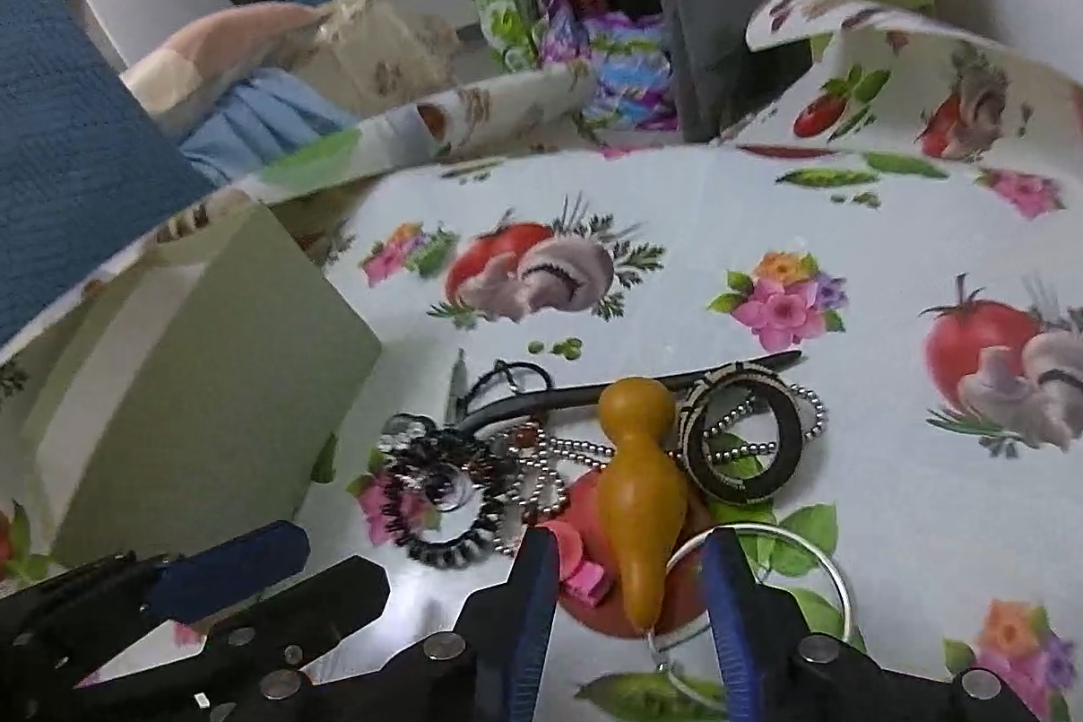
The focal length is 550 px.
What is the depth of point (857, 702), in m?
0.063
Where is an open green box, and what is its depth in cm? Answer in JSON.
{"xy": [217, 413], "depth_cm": 18.3}
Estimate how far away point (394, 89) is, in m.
0.652
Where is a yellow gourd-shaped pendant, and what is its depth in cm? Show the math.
Pixel: (643, 494)
Opposite edges: (595, 505), (690, 505)
Size in the image = 690 - 595 = 95 px
Real size ~ 3.0 cm
Distance = focal length * real size / size in the image = 550 * 3.0 / 95 = 17.4 cm
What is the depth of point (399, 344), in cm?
27.1
